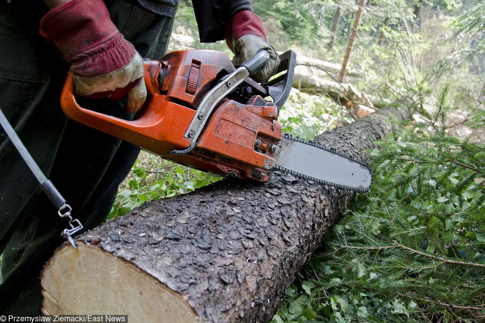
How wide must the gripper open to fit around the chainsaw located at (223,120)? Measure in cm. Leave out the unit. 28.3
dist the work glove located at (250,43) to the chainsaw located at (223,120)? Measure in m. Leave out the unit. 0.235
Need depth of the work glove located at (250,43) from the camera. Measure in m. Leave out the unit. 1.106
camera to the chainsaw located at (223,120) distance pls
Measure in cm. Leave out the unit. 99.2
